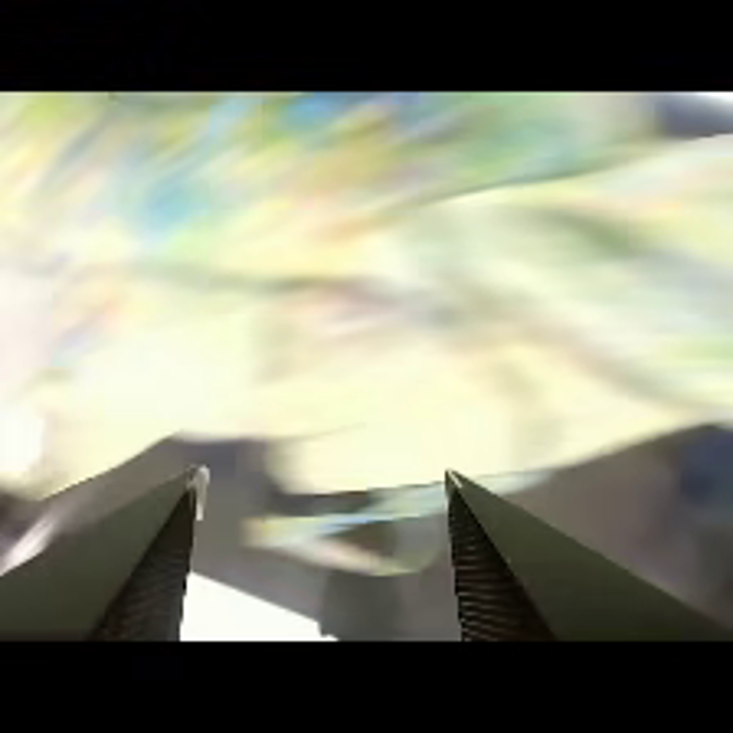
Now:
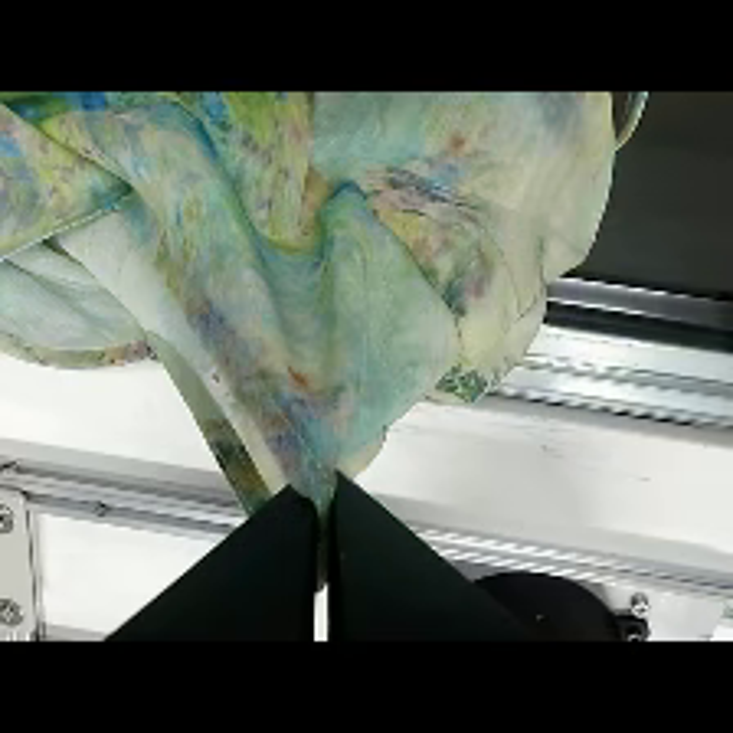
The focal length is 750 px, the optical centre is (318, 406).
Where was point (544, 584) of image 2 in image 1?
out of view
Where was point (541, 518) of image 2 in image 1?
out of view
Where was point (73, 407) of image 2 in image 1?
out of view
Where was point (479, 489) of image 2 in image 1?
out of view
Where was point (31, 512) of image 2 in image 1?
out of view
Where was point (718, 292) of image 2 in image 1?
out of view
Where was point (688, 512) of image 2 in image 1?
out of view
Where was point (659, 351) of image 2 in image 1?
out of view
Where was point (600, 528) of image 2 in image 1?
out of view
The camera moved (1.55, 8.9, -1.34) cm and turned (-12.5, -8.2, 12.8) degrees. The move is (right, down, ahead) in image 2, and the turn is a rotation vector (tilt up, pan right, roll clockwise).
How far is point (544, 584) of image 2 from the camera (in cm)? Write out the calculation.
In image 1: out of view, so can't triangulate
Depth ≈ 40.8 cm
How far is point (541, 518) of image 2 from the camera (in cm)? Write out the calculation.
In image 1: out of view, so can't triangulate
Depth ≈ 39.7 cm
